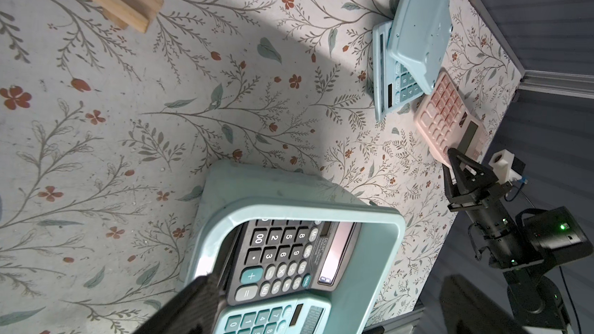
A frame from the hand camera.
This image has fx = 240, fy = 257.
**Question:** Picture a shutter sliding down over the image from the top. Which gets covered first: the pink calculator near 447,125 or the black calculator near 292,256?
**Answer:** The pink calculator.

**Question:** To tow the black calculator near 292,256 farther from the pink calculator near 447,125, which way should the robot drag it, left or right?
**Answer:** Left.

**Question:** Suppose the pink calculator near 447,125 and the black calculator near 292,256 trade spots. Would the pink calculator near 447,125 then be the one farther left in the image?
**Answer:** Yes.

**Question:** If the black calculator near 292,256 is ranked as less distant from the camera than the pink calculator near 447,125, is that ranking wrong or correct?
**Answer:** Correct.

**Question:** A robot ignoring depth compares the image sizes of the black calculator near 292,256 and the pink calculator near 447,125. Would it overestimate or underestimate the true size of the pink calculator near 447,125 relative to the black calculator near 292,256?
**Answer:** Underestimate.

